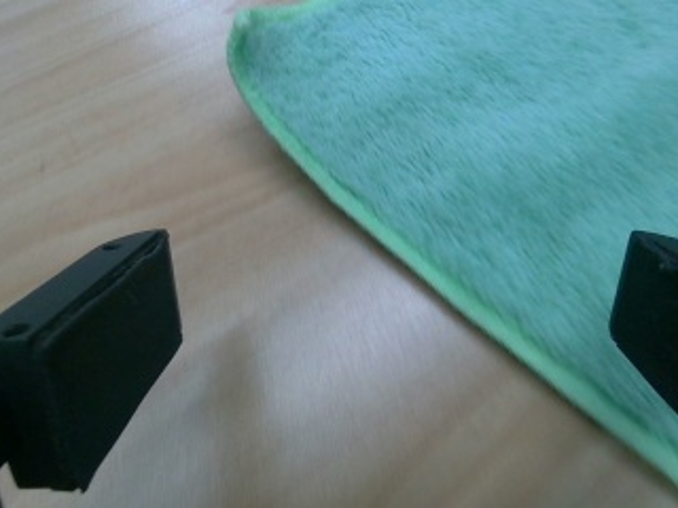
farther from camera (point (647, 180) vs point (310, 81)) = Point (310, 81)
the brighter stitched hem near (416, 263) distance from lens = 125 millimeters
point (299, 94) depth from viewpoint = 153 millimeters
